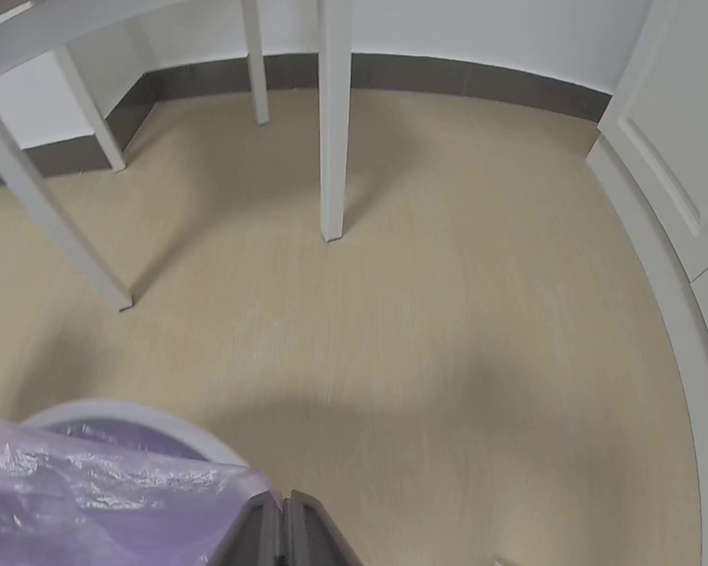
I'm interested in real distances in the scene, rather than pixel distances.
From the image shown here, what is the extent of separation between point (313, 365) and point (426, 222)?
0.30 metres

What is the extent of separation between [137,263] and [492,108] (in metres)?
0.87

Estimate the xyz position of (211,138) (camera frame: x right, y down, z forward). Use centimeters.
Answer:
(-29.4, -32.0, 67.0)

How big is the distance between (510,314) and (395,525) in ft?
1.05

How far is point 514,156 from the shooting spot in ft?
2.31

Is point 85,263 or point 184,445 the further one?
point 85,263

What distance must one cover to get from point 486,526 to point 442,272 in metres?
0.34

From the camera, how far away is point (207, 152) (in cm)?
64.3

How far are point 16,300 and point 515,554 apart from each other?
0.83 metres

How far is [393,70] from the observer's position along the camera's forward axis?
0.77 meters

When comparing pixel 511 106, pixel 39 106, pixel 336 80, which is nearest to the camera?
pixel 336 80

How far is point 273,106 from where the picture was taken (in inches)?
29.42

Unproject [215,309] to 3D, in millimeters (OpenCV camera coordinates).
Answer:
(-190, 35, 445)

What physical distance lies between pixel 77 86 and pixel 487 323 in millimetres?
792

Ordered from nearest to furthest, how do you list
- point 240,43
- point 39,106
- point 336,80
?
point 336,80
point 39,106
point 240,43

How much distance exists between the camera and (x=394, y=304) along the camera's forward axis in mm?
473

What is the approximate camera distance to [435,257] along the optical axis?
52.6cm

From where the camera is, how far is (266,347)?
1.381 ft

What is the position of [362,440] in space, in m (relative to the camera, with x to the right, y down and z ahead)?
(0.015, 0.178, 0.368)

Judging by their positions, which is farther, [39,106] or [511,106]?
[511,106]

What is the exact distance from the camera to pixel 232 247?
1.663ft

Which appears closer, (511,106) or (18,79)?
(18,79)

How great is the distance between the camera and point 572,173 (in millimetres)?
698
